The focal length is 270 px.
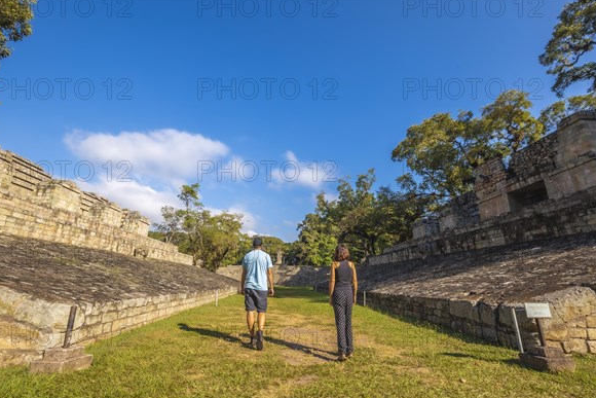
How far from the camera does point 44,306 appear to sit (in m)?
3.79

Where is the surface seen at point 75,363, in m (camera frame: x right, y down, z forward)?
(-2.75, 2.03, 3.39)

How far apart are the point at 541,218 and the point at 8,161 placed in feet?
60.1

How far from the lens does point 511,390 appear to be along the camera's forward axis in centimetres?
294

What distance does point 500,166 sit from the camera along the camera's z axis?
51.3 ft

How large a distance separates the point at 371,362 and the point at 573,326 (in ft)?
9.82

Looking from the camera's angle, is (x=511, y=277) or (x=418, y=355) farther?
(x=511, y=277)

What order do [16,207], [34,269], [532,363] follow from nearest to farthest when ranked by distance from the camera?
[532,363], [34,269], [16,207]

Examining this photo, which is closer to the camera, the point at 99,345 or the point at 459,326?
the point at 99,345

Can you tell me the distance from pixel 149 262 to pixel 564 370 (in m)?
15.0

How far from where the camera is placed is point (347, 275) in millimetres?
4525

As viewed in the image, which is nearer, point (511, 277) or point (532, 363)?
point (532, 363)

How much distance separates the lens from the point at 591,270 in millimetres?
4875

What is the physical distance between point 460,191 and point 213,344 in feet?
81.7

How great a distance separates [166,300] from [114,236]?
22.8ft

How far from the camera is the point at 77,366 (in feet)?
11.2

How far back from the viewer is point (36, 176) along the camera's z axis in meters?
11.6

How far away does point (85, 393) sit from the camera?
280 cm

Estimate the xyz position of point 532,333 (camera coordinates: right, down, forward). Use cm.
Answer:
(342, 196, 399)

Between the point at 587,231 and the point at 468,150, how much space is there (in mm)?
16872

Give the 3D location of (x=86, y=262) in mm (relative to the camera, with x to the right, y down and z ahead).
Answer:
(-6074, 1833, 7889)

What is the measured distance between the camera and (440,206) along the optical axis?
25.0m

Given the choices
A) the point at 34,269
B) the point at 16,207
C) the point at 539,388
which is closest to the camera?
the point at 539,388
